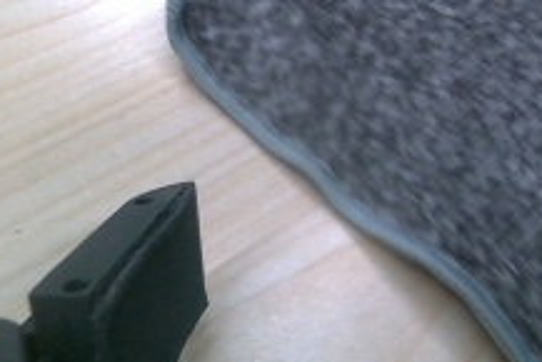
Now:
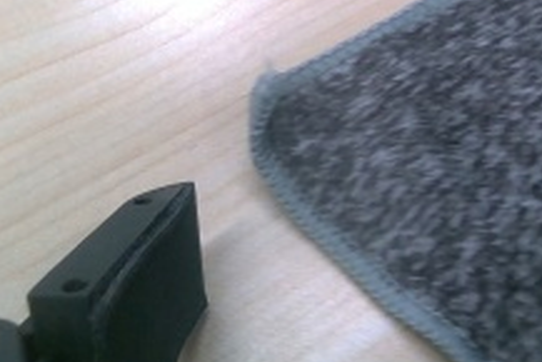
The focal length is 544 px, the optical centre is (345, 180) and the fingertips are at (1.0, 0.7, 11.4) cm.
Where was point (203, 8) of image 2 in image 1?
out of view
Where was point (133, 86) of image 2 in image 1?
[69, 63]
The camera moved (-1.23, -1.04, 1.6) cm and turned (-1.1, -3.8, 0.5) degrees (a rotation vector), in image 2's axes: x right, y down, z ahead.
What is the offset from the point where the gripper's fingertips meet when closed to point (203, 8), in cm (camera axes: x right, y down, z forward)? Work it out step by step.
Same point in image 1: out of view, so can't triangulate
Estimated depth ≈ 14.3 cm
Right of the camera = (x - centre x) × depth / focal length = (203 - 345) × 14.3 / 544 = -3.7 cm
Down from the camera = (y - centre y) × depth / focal length = (8 - 180) × 14.3 / 544 = -4.5 cm
From the fingertips = (right, down, depth) - fingertips = (-3.7, -4.5, 14.3) - (1.0, 0.7, 11.4) = (-4.7, -5.2, 2.9) cm
Between the fingers? no
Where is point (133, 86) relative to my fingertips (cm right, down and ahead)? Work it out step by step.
Same point in image 1: (69, 63)
Lens distortion: small
With the camera's turn undone = (69, 63) rotated by (1.1, 3.8, -0.5) degrees = (111, 58)
Shift in y = 58 - 86 = -28 px
Pixels from centre = 58 - 180 = -122 px
Depth = (focal length × move down - pixels from centre × move ahead) / shift = (544 × (-1.04) - (-122) × 1.6) / (-28) = (-565.76 - (-195.2)) / (-28) = -370.56 / (-28) = 13.2 cm
Right of the camera = (x - centre x) × depth / focal length = (133 - 345) × 13.2 / 544 = -5.1 cm
Down from the camera = (y - centre y) × depth / focal length = (86 - 180) × 13.2 / 544 = -2.3 cm
From the fingertips = (right, down, depth) - fingertips = (-5.1, -2.3, 13.2) - (1.0, 0.7, 11.4) = (-6.1, -3.0, 1.8) cm
Between the fingers? no
